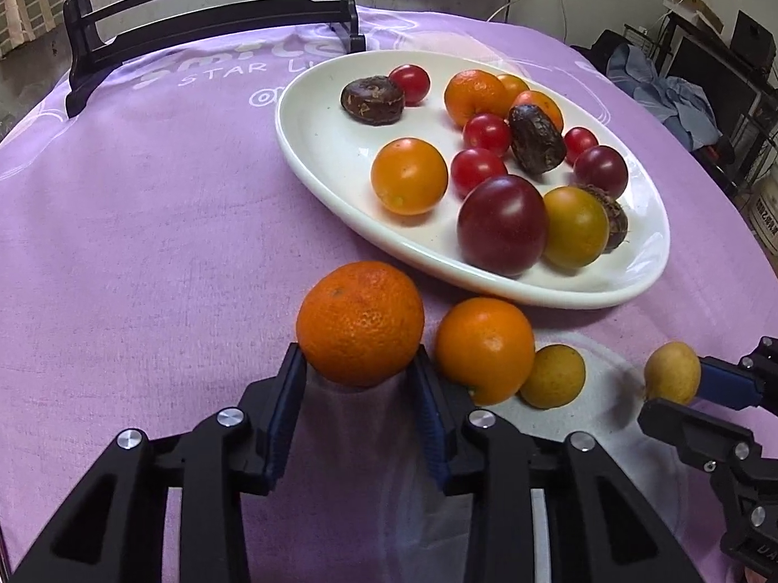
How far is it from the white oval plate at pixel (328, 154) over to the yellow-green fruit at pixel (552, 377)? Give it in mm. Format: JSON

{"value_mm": 158}

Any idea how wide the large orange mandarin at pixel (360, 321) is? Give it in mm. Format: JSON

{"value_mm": 42}

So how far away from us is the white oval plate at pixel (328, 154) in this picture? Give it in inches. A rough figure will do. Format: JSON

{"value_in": 7}

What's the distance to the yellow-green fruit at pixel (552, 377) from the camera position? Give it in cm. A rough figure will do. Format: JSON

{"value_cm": 11}

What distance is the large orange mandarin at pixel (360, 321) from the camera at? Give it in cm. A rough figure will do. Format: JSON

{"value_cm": 10}

